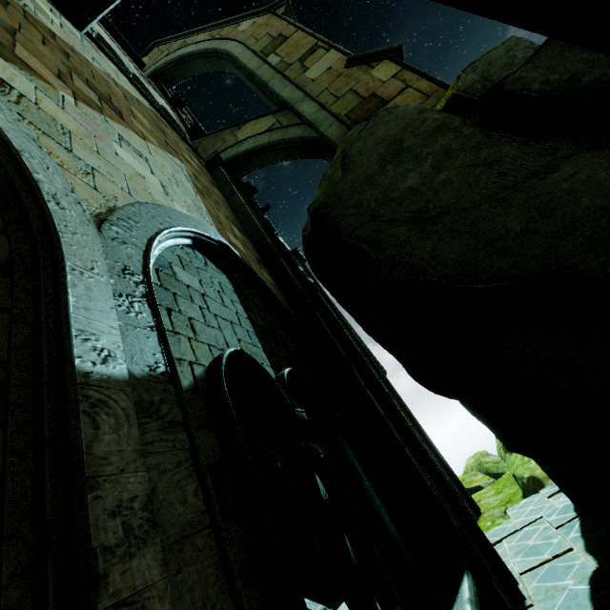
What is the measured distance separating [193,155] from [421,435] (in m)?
10.1

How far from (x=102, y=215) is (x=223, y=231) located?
321cm

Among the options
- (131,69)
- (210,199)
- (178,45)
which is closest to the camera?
(210,199)

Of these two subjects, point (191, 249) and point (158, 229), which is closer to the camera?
point (158, 229)

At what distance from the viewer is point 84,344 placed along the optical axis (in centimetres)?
124

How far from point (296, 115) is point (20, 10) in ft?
19.0

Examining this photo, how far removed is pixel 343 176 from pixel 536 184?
8.07ft

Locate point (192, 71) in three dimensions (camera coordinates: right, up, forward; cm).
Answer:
(-478, 990, 1290)

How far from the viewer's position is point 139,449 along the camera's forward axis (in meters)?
1.16

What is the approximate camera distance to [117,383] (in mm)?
1261

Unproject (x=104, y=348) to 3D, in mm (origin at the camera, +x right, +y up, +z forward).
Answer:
(-867, -187, 1317)

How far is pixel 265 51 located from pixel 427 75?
20.2 ft

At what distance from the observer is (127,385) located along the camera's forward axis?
4.26 ft

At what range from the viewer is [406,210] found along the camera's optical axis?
11.7ft

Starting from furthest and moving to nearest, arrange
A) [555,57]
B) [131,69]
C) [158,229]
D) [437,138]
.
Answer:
[131,69]
[437,138]
[555,57]
[158,229]

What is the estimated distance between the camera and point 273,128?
848cm

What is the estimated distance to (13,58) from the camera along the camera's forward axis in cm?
257

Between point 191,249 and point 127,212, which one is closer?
point 127,212

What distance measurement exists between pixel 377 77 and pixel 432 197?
5871 mm

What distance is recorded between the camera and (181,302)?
8.04 feet

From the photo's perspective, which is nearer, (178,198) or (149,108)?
(178,198)

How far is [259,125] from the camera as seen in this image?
28.8ft

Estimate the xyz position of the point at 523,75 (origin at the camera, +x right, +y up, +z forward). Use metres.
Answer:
(2.33, 2.44, 3.25)
